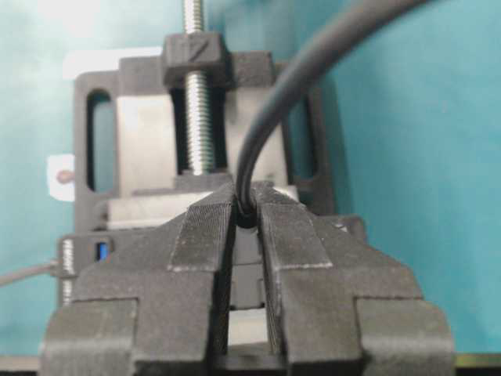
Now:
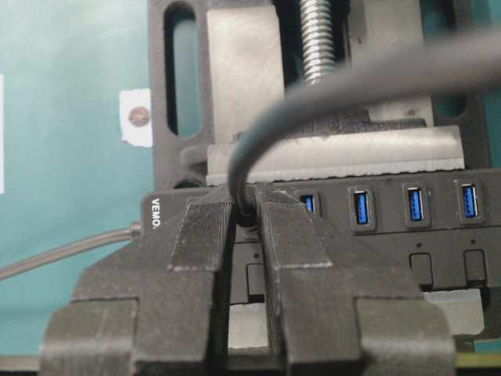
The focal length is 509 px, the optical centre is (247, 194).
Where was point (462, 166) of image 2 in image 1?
hidden
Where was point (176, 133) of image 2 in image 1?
[93, 190]
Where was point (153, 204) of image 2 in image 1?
[64, 244]
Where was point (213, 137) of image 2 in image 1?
[120, 193]
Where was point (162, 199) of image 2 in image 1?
[76, 240]
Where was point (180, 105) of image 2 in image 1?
[98, 168]
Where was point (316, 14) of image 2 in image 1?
[198, 103]
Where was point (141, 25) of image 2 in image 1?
[68, 105]
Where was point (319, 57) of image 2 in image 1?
[200, 135]
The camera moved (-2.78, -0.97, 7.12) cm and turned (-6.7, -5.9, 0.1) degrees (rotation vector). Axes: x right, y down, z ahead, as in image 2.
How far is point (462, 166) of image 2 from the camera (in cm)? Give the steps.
Same point in image 1: hidden, so can't triangulate
Estimated depth ~ 19.7 cm
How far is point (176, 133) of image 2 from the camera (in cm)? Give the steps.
Same point in image 1: (93, 190)
Lens distortion: small
Corrected for the turn = (93, 190) rotated by (6.7, 5.9, -0.1) degrees = (148, 131)
Parallax in x = 148 - 176 = -28 px
Pixels from centre = 148 - 247 = -99 px
Depth = (focal length * move right - pixels from centre * move ahead) / parallax = (509 * (-2.78) - (-99) * 7.12) / (-28) = (-1415.02 - (-704.88)) / (-28) = -710.14 / (-28) = 25.4 cm
